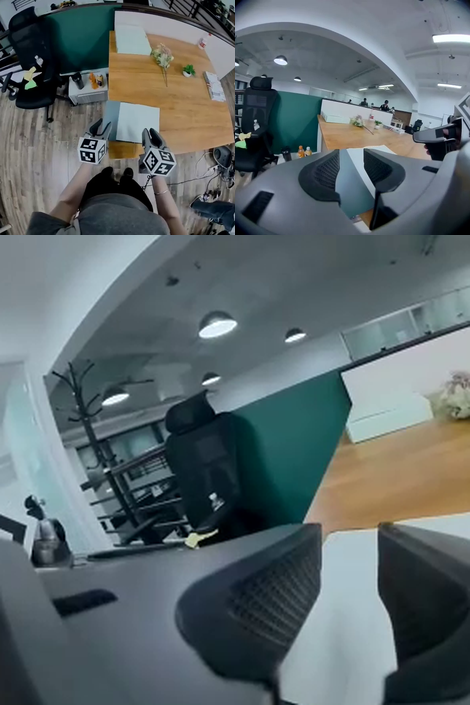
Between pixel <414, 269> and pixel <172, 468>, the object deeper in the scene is pixel <414, 269>.
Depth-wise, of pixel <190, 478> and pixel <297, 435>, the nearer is pixel <297, 435>.
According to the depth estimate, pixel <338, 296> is 13.0 ft from the camera.
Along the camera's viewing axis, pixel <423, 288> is 9.6 ft out.
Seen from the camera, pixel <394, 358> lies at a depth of 2.2 ft.
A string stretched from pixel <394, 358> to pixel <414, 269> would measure 16.7 ft.
